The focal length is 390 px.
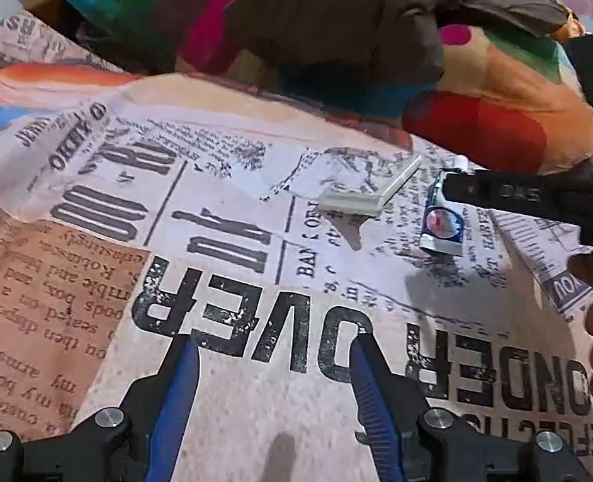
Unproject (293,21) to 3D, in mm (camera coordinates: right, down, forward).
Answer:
(-1, -184, 288)

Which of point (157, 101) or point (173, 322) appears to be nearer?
point (173, 322)

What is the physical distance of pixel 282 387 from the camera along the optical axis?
0.166m

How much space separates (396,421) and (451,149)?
0.376 m

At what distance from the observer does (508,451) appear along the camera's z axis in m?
0.067

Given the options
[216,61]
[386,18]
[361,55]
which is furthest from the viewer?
[216,61]

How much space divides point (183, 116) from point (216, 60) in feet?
0.608

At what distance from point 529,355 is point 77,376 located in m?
0.253

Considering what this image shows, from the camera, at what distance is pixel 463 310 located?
214 millimetres

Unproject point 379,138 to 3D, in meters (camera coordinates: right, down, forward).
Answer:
(0.067, -0.082, 0.301)

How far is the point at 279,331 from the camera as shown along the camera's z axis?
18.3cm

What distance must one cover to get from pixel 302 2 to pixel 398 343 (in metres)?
0.264

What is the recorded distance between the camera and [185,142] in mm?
256

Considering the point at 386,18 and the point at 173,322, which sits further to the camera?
the point at 386,18

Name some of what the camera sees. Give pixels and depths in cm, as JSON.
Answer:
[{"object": "stick", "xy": [369, 201], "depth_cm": 24.4}, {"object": "bedspread", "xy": [23, 251], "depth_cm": 17.3}, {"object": "tube", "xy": [445, 222], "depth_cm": 24.5}]

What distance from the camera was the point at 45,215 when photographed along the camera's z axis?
19.2 cm

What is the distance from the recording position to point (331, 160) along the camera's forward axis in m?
0.271

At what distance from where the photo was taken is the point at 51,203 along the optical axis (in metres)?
0.198
